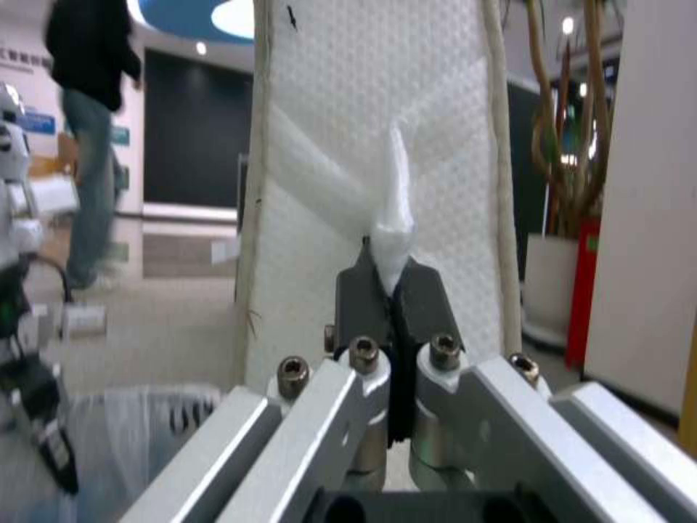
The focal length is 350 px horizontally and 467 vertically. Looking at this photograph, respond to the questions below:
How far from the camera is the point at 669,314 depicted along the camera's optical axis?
1291 mm

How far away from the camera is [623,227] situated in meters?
1.434

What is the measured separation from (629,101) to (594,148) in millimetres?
361

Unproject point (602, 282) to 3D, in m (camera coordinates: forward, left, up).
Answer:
(1.498, -1.084, -0.080)

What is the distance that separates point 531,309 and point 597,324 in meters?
0.467

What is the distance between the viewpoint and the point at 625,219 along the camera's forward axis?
56.15 inches

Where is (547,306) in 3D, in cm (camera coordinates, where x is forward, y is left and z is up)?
(188.5, -106.8, -19.4)

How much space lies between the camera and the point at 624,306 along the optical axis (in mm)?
1420

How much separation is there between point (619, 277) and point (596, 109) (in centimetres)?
65.9

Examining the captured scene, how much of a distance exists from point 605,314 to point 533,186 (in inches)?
55.78

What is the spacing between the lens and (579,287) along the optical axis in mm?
1697

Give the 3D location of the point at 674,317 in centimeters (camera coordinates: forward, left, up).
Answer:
(127.7, -118.7, -16.3)

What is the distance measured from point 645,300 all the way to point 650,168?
0.385 m

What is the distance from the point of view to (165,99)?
5.107 m

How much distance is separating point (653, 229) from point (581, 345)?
20.30 inches

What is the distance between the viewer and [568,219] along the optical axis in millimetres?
1940

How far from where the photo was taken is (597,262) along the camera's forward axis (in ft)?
4.963

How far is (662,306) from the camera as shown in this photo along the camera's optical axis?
131.1 centimetres
